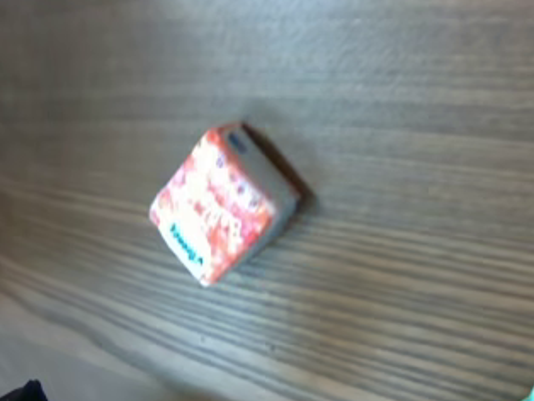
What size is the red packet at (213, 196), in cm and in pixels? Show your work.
True span: about 5.8 cm
Opposite edges: (184, 162), (258, 249)
Span in the image = sqrt((258 - 184)^2 + (249 - 162)^2) = 114 px
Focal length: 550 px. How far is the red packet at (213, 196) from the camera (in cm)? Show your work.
Depth = focal length * true span / span in the image = 550 * 5.8 / 114 = 28.0 cm
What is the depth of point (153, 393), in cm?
38.8
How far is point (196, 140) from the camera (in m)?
0.307
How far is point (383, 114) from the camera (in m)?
0.252
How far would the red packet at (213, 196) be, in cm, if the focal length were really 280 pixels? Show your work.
Depth = focal length * true span / span in the image = 280 * 5.8 / 114 = 14.2 cm
